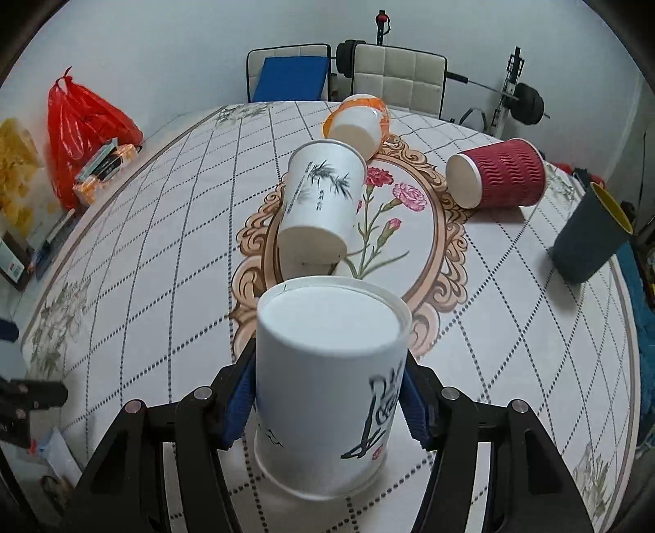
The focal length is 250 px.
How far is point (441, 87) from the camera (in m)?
0.76
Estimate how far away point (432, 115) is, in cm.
87.9
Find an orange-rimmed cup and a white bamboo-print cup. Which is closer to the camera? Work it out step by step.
Orange-rimmed cup: pixel (355, 123), depth ≈ 24.9 cm
White bamboo-print cup: pixel (319, 205), depth ≈ 17.4 cm
Compare the depths: 17.4 < 24.9
Answer: white bamboo-print cup
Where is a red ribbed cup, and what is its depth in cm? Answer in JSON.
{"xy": [495, 176], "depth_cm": 20.3}
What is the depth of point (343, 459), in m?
0.08
